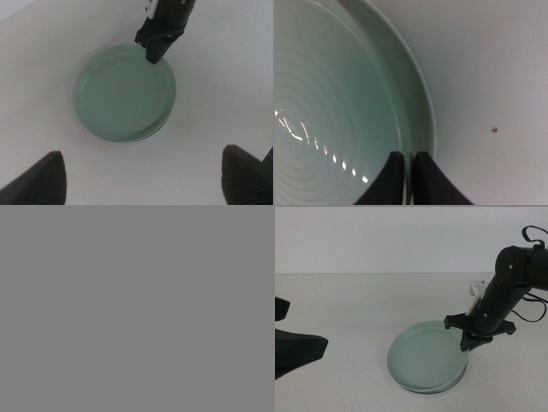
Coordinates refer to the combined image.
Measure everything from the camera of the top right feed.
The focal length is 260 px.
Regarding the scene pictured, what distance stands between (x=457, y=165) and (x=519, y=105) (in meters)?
0.049

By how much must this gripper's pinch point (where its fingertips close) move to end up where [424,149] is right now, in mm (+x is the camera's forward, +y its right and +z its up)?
(44, 10, 3)

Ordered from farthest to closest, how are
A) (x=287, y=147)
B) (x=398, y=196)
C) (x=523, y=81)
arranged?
1. (x=287, y=147)
2. (x=523, y=81)
3. (x=398, y=196)

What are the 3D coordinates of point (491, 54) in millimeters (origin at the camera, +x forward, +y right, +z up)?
(142, 43, 26)

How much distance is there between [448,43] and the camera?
14.8 cm

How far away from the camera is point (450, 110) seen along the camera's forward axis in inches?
6.03

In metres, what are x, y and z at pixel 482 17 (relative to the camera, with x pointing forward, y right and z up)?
(0.142, 0.038, 0.046)

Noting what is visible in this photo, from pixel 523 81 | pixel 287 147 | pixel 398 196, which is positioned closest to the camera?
pixel 398 196

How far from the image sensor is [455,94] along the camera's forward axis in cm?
15.0

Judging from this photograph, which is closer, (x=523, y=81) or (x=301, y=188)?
(x=523, y=81)

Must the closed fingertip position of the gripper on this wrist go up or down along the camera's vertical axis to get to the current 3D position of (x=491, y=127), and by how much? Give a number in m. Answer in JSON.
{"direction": "up", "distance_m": 0.019}

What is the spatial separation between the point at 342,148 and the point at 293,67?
5.7 cm

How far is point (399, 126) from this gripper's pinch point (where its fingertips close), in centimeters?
3.8

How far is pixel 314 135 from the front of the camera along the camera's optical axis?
0.157 metres

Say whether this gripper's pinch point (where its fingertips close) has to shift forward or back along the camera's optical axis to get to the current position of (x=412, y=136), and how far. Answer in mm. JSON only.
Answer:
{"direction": "forward", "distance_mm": 45}

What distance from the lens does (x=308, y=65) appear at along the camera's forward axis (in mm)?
147

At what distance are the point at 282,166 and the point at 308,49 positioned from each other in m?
0.082

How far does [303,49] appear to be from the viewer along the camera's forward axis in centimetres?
14.5

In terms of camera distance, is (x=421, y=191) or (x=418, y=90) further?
(x=418, y=90)

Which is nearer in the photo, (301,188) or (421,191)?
(421,191)

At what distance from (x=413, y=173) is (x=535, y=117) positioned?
0.246ft

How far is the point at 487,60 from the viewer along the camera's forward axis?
0.468ft

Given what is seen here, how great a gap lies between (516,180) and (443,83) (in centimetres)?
7.1

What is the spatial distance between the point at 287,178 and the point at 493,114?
5.42 inches

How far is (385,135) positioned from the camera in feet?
0.489

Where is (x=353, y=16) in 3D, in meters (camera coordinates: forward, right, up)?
(0.157, -0.036, 0.053)

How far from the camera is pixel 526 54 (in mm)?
138
